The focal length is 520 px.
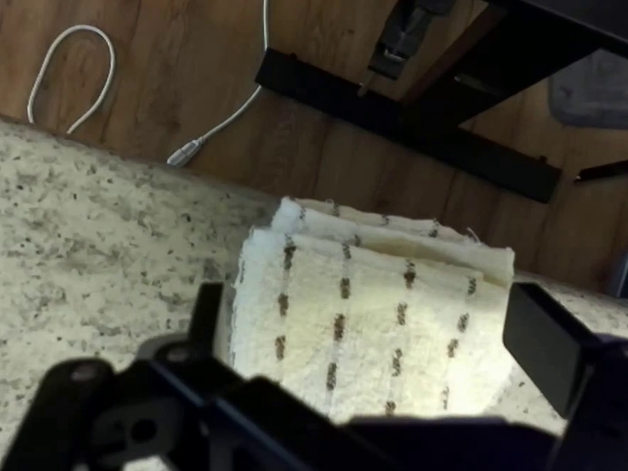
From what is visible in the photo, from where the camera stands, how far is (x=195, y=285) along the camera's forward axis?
0.727 feet

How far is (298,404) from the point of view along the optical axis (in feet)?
0.298

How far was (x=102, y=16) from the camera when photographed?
1043 millimetres

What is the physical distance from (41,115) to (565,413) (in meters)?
1.136

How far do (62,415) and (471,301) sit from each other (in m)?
0.132

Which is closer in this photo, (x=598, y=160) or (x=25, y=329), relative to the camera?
(x=25, y=329)

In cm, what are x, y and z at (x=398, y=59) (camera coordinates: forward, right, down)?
(33.1, 5.2, -10.9)

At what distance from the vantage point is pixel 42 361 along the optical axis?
21.7 centimetres

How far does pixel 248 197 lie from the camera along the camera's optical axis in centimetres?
22.4

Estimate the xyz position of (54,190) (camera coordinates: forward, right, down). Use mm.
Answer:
(216, -112, -19)

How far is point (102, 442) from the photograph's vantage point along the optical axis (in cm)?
9.5

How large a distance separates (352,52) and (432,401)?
3.208 ft

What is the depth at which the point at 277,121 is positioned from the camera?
1.059m

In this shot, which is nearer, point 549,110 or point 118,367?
point 118,367

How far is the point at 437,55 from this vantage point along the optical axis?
107.8 centimetres

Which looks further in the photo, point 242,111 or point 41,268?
point 242,111

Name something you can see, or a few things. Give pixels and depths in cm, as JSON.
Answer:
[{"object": "counter", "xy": [20, 270], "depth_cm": 21.6}]

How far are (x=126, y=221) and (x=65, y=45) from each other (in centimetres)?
100.5
